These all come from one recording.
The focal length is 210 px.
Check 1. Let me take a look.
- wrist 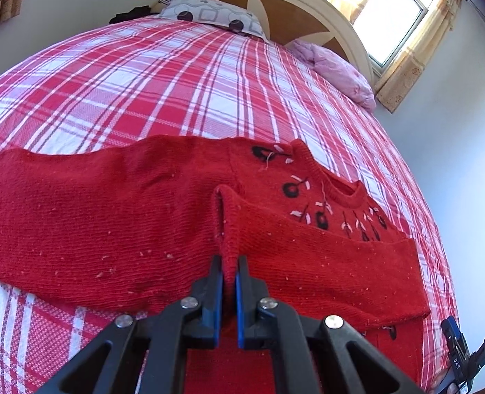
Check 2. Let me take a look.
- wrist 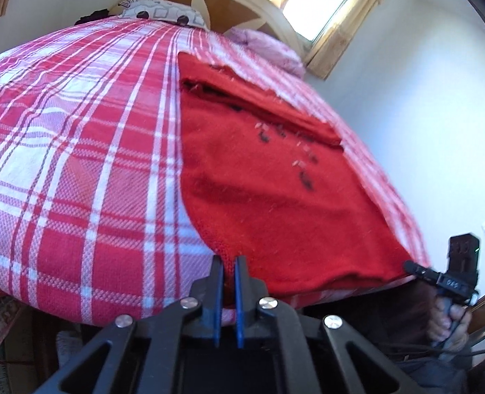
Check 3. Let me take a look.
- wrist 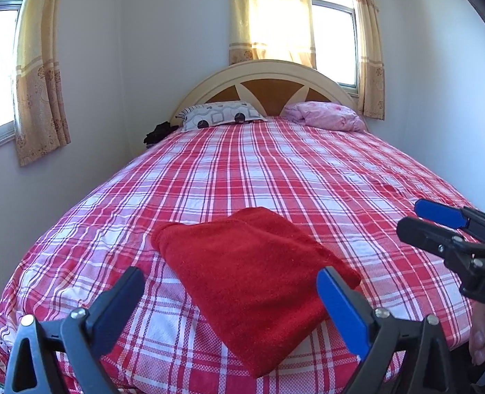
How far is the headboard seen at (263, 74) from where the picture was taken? 163.9cm.
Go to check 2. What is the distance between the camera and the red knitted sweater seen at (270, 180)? 22.6cm.
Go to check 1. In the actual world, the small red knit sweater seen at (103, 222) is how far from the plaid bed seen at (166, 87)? 23.2cm.
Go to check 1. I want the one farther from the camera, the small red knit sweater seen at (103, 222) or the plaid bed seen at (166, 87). The plaid bed.
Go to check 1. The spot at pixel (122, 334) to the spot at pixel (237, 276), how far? 6.0cm.
